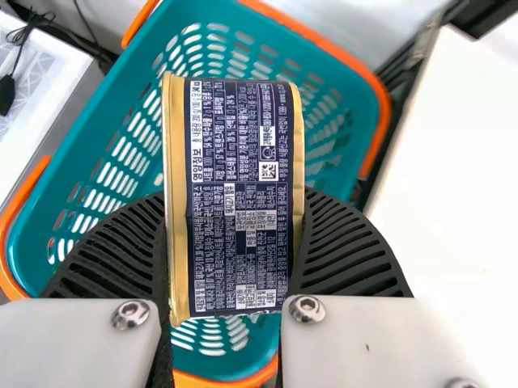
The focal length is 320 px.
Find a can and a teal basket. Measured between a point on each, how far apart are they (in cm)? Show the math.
Can: pixel (232, 133), depth ≈ 10.7 cm
Teal basket: pixel (105, 166), depth ≈ 35.3 cm
Offset in the image plane ≈ 16.4 cm
Depth offset = 35.3 − 10.7 = 24.6 cm
Total distance = √(offset in the image plane² + depth offset²) = √(16.4² + 24.6²) = 29.6 cm
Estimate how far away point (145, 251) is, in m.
0.094
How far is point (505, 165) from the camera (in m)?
0.328
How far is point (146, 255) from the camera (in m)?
0.094
